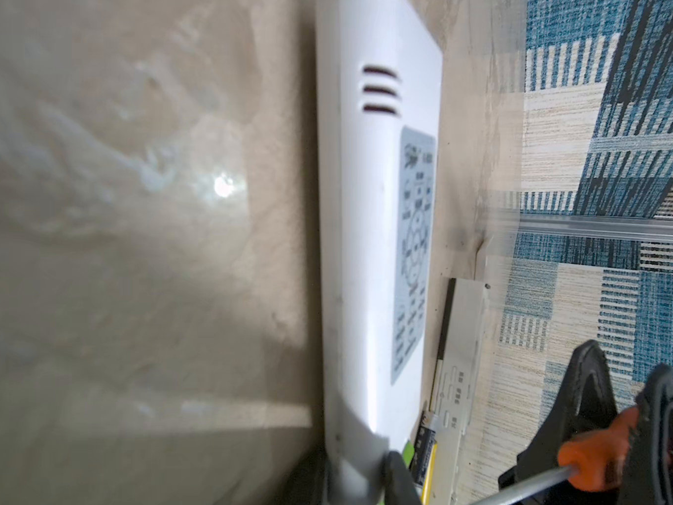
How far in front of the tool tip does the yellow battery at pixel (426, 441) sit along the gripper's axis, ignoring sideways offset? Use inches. approx. 3 inches
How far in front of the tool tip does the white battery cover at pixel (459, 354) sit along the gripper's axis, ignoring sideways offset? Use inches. approx. 4 inches
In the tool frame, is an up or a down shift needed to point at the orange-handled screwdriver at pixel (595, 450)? down
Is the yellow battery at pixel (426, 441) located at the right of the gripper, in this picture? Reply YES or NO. YES
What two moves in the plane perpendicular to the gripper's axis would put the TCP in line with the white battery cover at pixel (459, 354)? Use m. right 0.07 metres; down 0.05 metres
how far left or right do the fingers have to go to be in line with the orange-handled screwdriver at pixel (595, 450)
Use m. right 0.11 metres
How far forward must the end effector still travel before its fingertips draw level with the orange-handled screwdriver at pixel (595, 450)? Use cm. approx. 4 centimetres
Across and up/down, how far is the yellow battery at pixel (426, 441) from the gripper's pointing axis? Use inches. right 2 inches; down 3 inches
